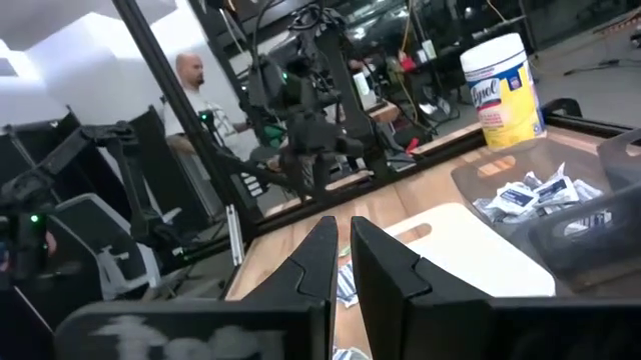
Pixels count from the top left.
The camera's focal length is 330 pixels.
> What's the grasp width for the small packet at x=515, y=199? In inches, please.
~1.8 in
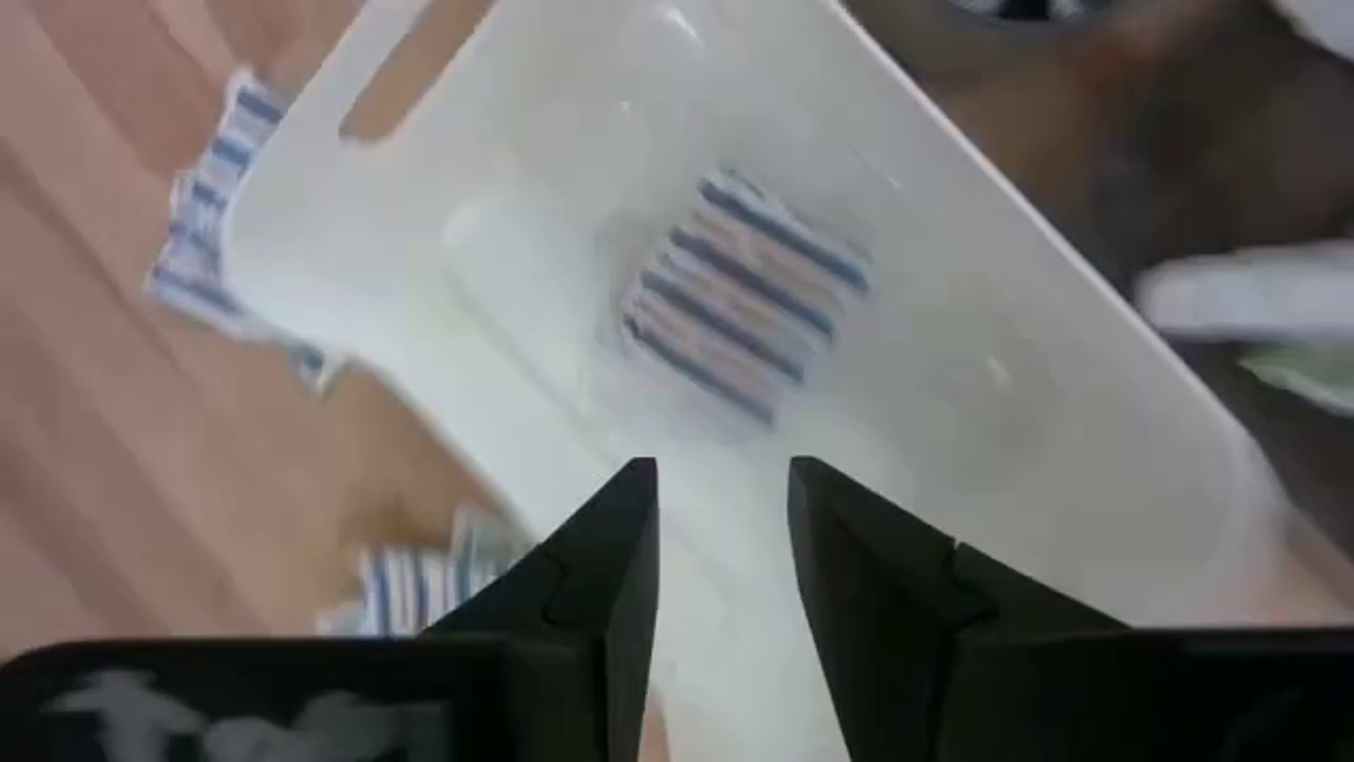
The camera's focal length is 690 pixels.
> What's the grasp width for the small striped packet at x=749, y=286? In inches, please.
~2.3 in
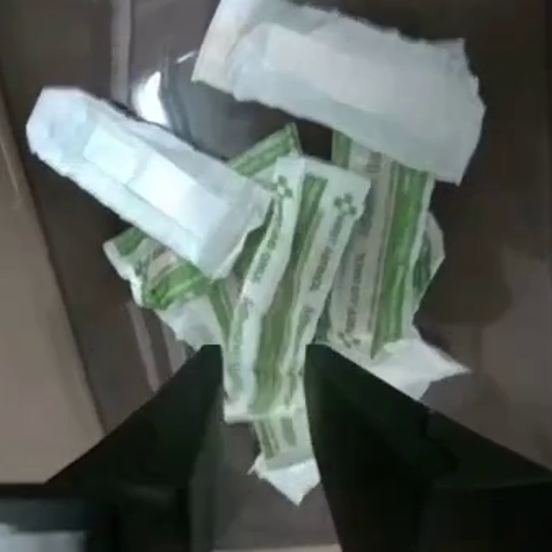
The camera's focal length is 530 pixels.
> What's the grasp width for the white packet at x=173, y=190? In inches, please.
~0.8 in
